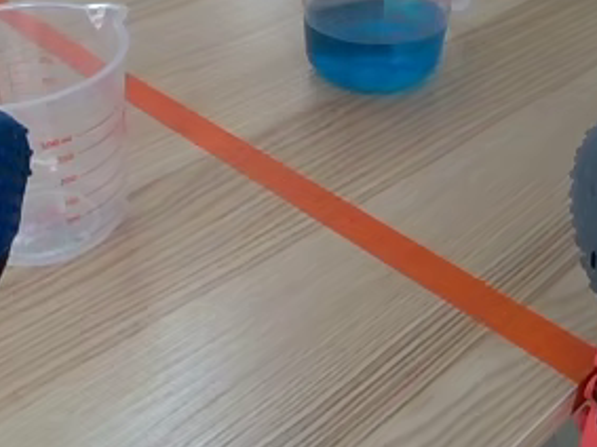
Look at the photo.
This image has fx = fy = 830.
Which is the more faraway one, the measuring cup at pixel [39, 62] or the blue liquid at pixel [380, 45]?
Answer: blue liquid
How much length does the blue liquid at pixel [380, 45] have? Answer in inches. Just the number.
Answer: 2.9
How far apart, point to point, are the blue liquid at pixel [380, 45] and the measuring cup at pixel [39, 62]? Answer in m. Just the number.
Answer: 0.182
